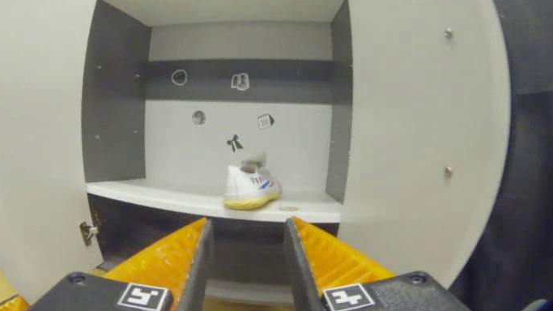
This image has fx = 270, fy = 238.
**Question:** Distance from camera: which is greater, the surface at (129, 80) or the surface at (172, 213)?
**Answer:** Between the surface at (172, 213) and the surface at (129, 80), the one that lies farther from the camera is the surface at (172, 213).

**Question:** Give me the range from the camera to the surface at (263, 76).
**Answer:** The distance between the lens and the surface at (263, 76) is 60.5 centimeters.

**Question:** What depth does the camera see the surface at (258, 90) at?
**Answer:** Measured from the camera, the surface at (258, 90) is 61.2 centimeters away.

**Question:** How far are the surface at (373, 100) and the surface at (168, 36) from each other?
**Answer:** The actual distance between the surface at (373, 100) and the surface at (168, 36) is close to 59.5 centimeters.

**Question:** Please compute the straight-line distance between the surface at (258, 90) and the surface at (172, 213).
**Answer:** Straight-line distance, the surface at (258, 90) to the surface at (172, 213): 43.8 centimeters.

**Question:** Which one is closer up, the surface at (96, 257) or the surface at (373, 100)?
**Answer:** Checking the surface at (96, 257) against the surface at (373, 100), the one with less depth is the surface at (373, 100).

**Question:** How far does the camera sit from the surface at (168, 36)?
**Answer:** The depth of the surface at (168, 36) is 59.2 centimeters.

